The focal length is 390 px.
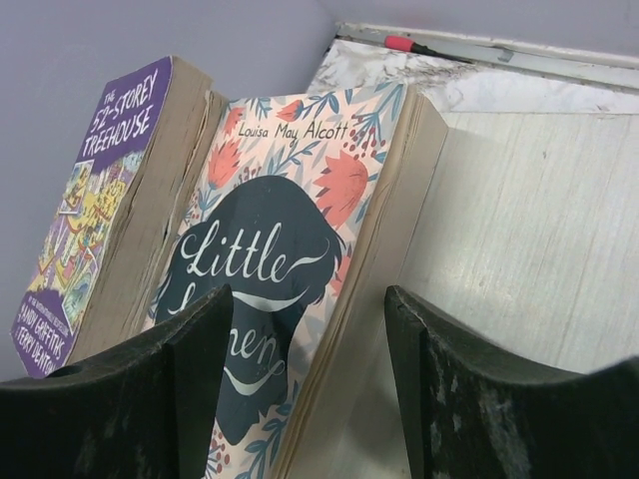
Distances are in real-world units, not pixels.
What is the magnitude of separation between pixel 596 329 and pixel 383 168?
3.15 inches

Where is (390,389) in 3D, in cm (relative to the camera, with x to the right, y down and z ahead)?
(2.5, 5.5, 14.5)

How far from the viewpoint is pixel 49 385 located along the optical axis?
57 millimetres

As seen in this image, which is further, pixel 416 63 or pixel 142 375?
pixel 416 63

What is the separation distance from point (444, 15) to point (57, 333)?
2.019 ft

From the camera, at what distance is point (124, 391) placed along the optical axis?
0.069m

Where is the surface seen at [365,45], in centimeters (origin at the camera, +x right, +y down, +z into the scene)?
(7.7, -35.2, 69.5)

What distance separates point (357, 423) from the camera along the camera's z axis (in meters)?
0.148

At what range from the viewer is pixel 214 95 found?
218mm

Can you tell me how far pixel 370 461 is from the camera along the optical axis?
142mm

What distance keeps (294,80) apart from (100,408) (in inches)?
31.42

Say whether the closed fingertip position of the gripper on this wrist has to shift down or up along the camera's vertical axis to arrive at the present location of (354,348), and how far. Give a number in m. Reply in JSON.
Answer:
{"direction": "down", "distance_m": 0.019}

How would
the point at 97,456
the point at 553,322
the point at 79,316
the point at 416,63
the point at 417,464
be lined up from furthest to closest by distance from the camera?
the point at 416,63, the point at 79,316, the point at 553,322, the point at 417,464, the point at 97,456

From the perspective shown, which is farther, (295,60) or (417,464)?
(295,60)

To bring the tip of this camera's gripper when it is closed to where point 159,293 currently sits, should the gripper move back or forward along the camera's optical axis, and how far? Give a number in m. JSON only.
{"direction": "forward", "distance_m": 0.066}

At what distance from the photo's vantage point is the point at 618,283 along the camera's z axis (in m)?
0.112

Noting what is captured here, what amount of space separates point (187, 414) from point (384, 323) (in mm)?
77

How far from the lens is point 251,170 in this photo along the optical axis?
188mm

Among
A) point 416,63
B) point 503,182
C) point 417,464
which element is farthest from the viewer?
point 416,63

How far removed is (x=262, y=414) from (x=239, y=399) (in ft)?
0.046

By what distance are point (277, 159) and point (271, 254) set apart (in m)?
0.045

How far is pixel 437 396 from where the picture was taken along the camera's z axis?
80 millimetres

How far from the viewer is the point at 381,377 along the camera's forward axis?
148mm

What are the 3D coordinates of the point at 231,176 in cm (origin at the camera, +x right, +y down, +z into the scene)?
(-4.6, -3.3, 19.8)

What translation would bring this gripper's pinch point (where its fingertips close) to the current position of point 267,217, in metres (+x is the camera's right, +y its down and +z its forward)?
(-0.018, -0.030, 0.021)

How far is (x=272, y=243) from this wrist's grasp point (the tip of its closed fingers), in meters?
0.028

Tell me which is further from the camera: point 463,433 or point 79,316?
point 79,316
